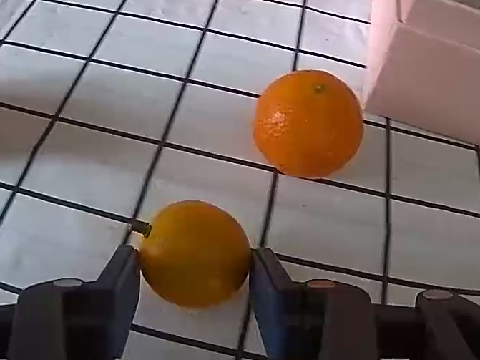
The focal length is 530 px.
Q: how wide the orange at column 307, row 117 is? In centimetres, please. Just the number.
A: 4.2
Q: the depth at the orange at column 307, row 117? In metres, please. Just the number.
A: 0.192
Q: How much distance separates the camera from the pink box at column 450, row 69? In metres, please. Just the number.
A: 0.209
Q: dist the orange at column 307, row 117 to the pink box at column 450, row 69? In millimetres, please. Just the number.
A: 74
